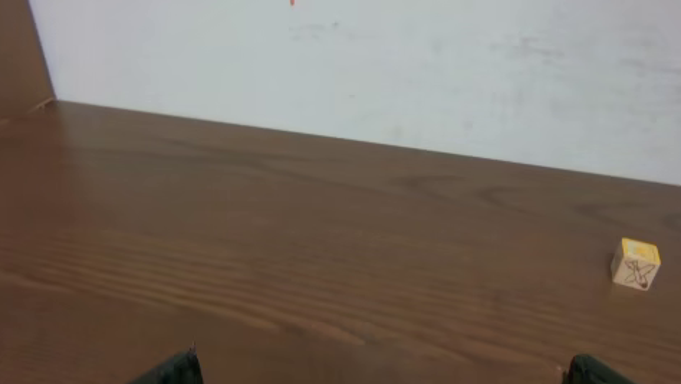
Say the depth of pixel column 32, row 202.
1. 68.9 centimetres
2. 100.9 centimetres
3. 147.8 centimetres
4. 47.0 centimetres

4. 47.0 centimetres

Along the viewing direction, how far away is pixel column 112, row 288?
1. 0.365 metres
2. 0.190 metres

1. 0.365 metres

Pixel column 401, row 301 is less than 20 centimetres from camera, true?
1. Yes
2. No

2. No

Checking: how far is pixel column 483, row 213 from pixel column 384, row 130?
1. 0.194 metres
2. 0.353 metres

1. 0.194 metres

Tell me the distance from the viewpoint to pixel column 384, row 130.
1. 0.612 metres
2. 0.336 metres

1. 0.612 metres

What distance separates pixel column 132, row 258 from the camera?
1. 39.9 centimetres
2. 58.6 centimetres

1. 39.9 centimetres

